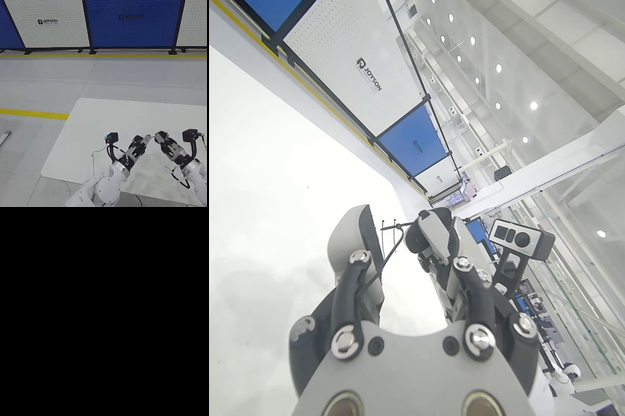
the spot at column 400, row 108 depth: 2.32 m.
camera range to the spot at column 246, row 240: 0.19 m.
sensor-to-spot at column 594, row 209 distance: 4.01 m.
